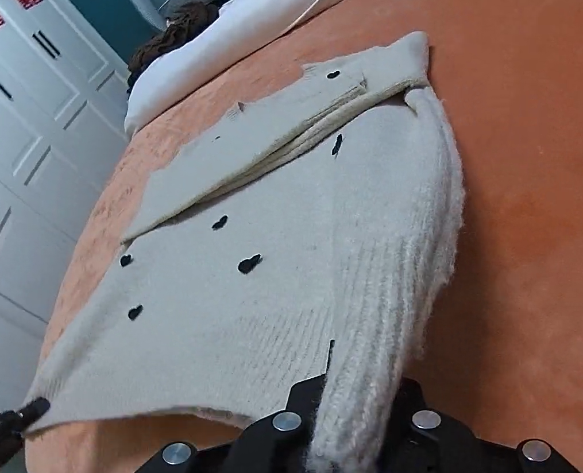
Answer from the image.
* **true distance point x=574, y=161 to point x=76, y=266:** 90.3 cm
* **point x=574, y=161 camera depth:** 20.9 cm
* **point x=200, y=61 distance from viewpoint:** 93.8 cm
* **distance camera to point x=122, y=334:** 34.6 cm
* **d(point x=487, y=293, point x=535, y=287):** 3.2 cm
